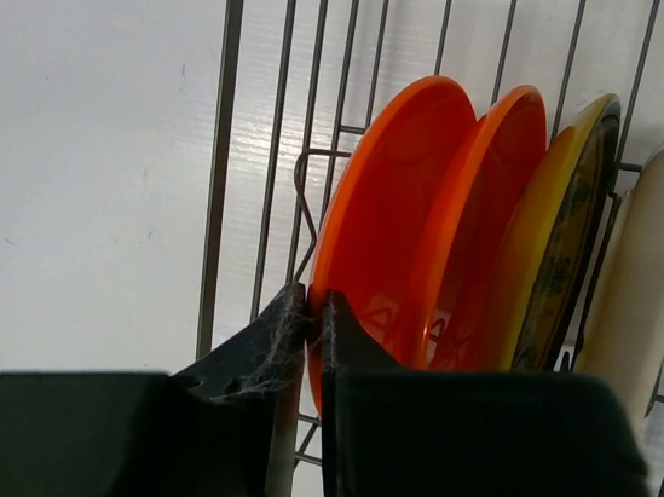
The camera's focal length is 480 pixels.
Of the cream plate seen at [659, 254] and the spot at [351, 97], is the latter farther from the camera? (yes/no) yes
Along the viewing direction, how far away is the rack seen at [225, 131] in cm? Roughly 28.5 centimetres from the viewpoint.
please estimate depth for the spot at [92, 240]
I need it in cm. It's about 32.0 centimetres away.
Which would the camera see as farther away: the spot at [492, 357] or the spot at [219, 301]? The spot at [219, 301] is more distant.
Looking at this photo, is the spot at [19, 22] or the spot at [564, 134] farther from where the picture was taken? The spot at [19, 22], it's more distant.
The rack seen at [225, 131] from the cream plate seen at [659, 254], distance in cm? About 23.1 centimetres apart.
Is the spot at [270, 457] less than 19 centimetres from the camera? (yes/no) yes
